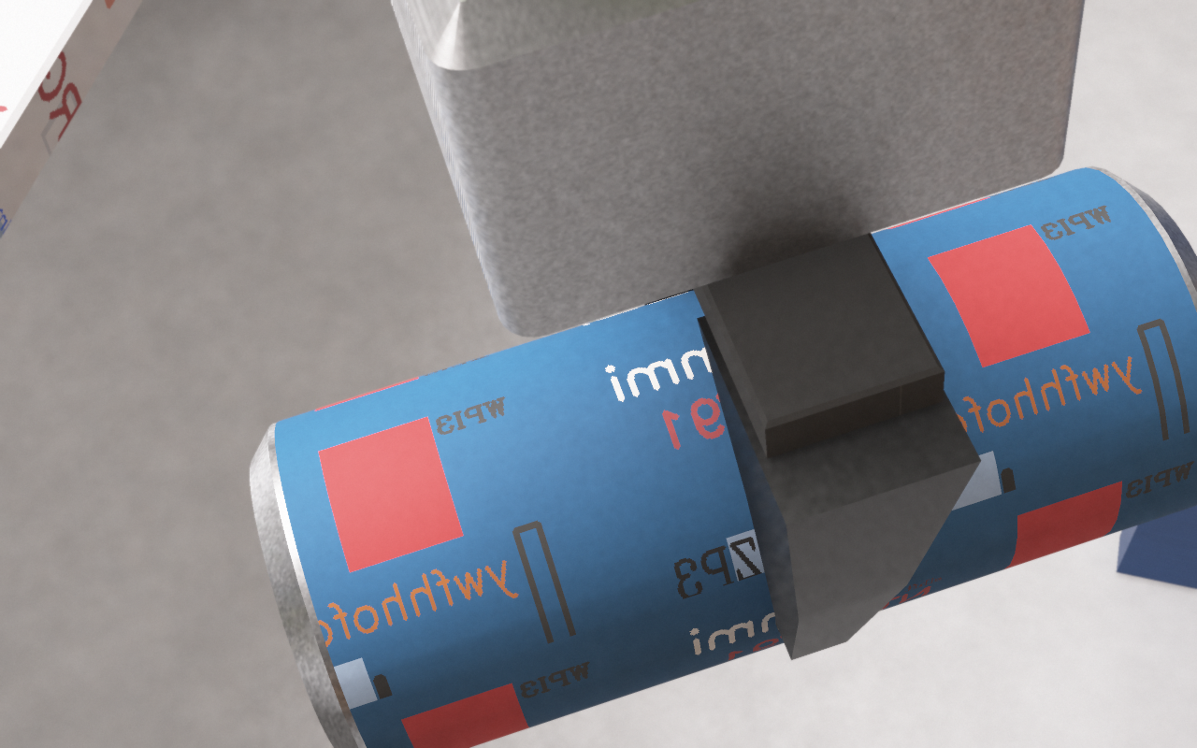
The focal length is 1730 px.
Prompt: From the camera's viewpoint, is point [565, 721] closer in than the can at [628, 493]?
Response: No.

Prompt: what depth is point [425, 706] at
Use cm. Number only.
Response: 23.0

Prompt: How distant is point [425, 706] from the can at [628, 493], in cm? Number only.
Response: 3.9

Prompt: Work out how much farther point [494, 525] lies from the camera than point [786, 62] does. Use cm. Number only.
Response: 7.9

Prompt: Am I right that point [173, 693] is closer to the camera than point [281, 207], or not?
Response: Yes.

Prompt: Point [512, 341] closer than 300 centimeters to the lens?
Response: Yes.

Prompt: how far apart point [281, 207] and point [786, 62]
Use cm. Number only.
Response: 157.5

